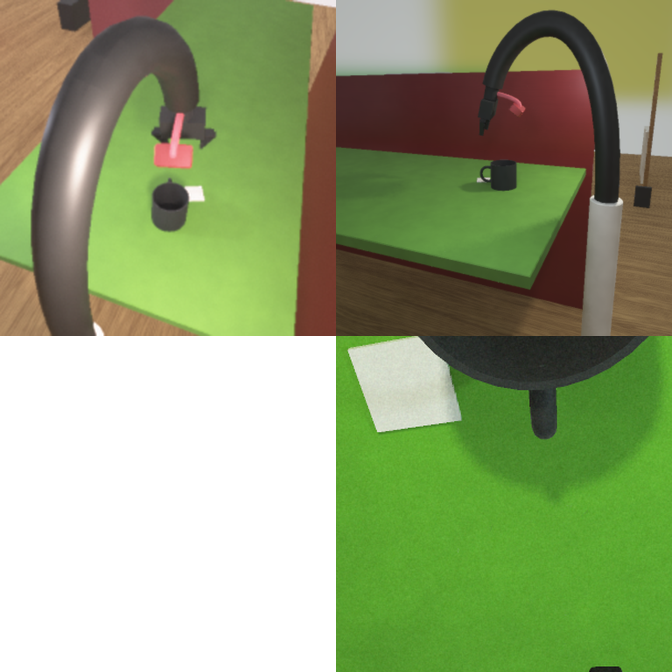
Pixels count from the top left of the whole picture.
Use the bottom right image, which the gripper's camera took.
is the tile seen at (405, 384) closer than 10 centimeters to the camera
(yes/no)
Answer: no
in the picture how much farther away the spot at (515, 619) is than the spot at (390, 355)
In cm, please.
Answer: about 12.1 centimeters
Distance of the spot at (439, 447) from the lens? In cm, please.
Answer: about 29.7 centimeters
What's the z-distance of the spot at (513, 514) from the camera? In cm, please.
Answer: about 32.4 centimeters
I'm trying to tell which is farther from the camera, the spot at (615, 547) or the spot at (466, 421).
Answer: the spot at (615, 547)
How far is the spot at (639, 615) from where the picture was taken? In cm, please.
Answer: about 37.3 centimeters
